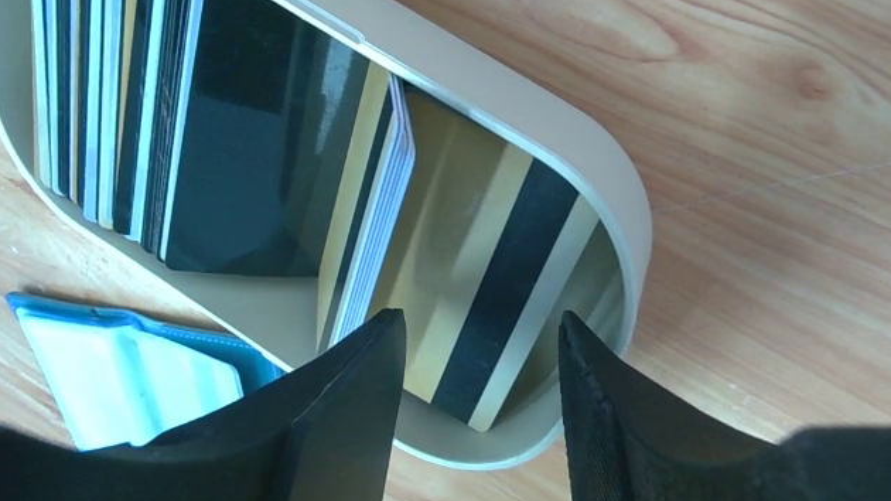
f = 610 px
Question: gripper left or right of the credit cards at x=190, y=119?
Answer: Right.

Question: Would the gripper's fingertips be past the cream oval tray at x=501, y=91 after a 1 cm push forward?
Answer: No.

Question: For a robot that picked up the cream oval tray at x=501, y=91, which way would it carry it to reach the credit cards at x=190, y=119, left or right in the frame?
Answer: Left.

